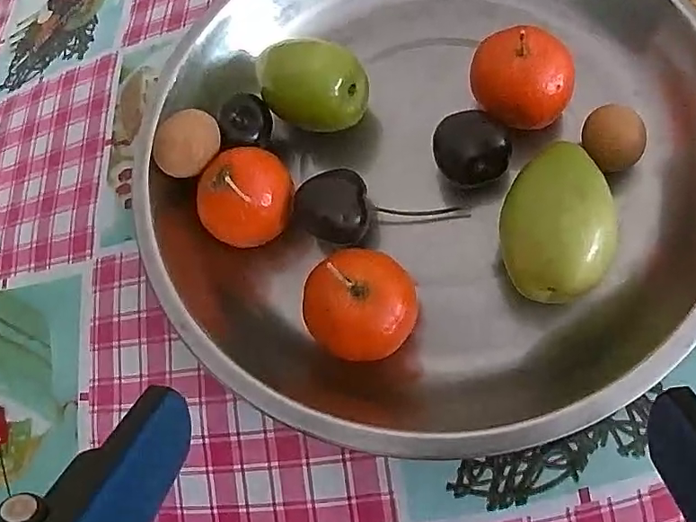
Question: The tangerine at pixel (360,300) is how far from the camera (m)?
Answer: The z-distance from the camera to the tangerine at pixel (360,300) is 0.167 meters.

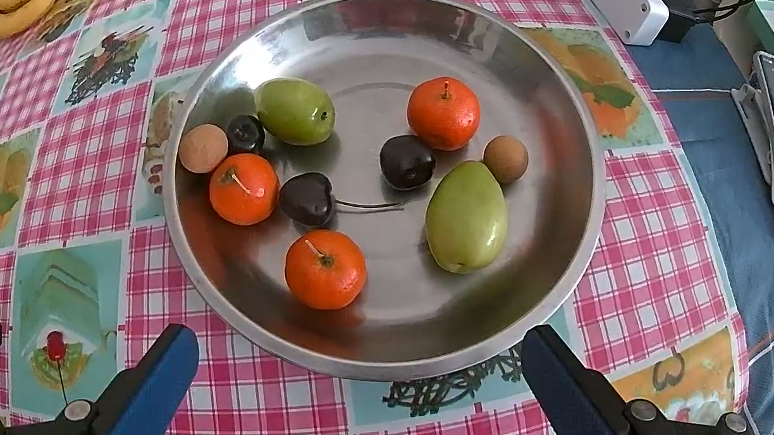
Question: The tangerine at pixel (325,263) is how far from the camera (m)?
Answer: The z-distance from the camera to the tangerine at pixel (325,263) is 0.166 meters.

